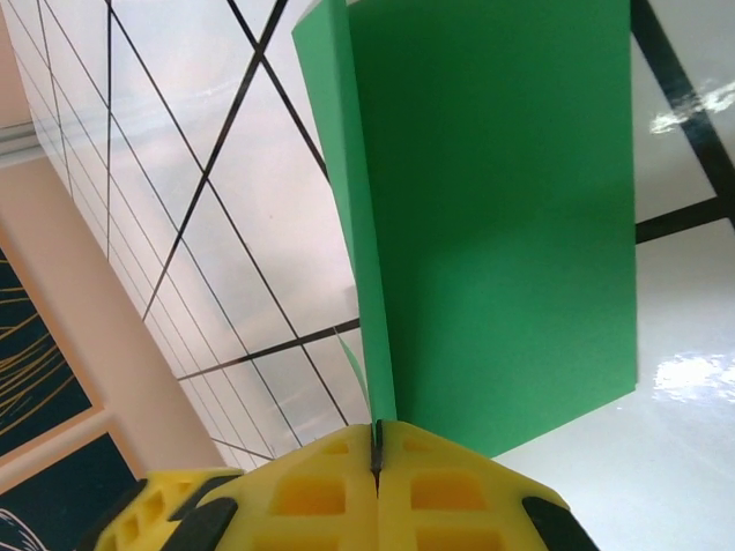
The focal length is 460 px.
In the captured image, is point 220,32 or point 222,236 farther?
point 222,236

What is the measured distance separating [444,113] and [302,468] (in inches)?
3.18

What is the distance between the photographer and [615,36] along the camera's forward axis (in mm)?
76

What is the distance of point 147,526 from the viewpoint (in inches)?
6.28

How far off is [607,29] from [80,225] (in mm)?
775

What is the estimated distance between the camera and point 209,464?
68.8 centimetres

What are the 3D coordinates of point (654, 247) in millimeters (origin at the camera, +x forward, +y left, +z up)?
(87, -55, 5)

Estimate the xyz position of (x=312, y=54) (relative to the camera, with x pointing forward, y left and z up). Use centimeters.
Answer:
(13.4, 1.6, 6.5)

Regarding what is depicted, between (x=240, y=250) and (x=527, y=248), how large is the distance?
178 mm

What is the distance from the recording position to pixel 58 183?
688 millimetres

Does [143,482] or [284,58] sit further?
[143,482]

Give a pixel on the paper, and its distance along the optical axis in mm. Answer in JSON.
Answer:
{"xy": [506, 217], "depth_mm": 105}

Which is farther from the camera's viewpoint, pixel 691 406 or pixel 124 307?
pixel 124 307

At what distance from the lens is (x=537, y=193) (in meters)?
0.097

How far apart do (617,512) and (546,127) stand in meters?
0.106

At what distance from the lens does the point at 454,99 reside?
0.102 metres

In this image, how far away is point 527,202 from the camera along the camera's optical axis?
3.91 inches

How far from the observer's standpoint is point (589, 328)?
0.103 metres
